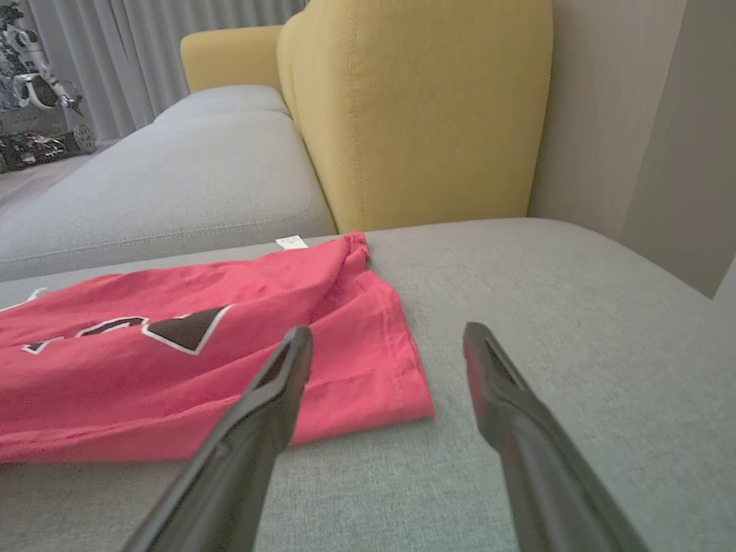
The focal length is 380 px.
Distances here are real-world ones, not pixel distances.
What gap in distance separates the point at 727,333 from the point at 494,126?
38.1 centimetres

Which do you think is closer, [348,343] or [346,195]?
[348,343]

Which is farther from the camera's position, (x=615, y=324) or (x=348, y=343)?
(x=615, y=324)

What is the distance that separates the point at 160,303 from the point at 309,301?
127 mm

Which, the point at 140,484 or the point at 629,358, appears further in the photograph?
the point at 629,358

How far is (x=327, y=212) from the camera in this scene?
673mm

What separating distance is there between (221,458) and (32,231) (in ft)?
2.290

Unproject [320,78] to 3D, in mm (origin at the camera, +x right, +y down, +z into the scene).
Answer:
(-73, -304, 610)

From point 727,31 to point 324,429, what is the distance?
55.0 cm

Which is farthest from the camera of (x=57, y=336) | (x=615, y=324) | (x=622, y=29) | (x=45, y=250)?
(x=45, y=250)

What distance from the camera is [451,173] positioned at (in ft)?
1.807

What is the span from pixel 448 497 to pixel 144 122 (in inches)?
153.40

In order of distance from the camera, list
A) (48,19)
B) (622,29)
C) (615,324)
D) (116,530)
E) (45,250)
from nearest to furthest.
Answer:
(116,530), (615,324), (622,29), (45,250), (48,19)

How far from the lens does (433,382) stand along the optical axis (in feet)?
0.731

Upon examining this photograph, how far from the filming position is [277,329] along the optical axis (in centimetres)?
23.0

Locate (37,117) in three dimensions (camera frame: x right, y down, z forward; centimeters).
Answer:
(-228.2, -109.6, 269.6)

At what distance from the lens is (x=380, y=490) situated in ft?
0.556

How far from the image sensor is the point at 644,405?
0.668 ft

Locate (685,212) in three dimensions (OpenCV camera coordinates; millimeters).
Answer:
(419, -85, 482)

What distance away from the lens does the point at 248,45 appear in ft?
8.043

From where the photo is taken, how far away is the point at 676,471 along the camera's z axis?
169 millimetres

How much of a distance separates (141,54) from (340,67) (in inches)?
134.71

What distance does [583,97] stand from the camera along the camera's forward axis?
50.1 cm
